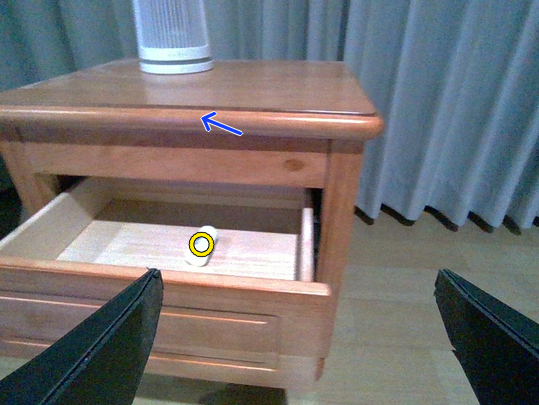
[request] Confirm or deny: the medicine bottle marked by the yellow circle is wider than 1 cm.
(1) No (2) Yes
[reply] 2
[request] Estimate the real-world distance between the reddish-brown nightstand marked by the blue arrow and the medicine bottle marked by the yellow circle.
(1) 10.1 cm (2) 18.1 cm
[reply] 2
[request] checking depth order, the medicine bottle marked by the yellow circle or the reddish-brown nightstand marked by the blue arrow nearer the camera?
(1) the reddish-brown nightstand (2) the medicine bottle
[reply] 1
